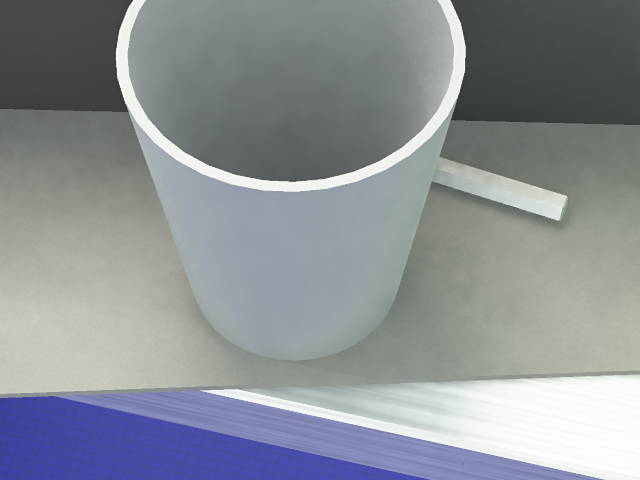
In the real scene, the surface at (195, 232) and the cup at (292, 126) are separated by 7.7cm, point to point.
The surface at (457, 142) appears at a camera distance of 61.2cm.
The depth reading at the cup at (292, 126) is 57.8cm.
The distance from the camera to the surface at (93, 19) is 58.2cm.
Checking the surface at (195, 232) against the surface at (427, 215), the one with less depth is the surface at (195, 232).
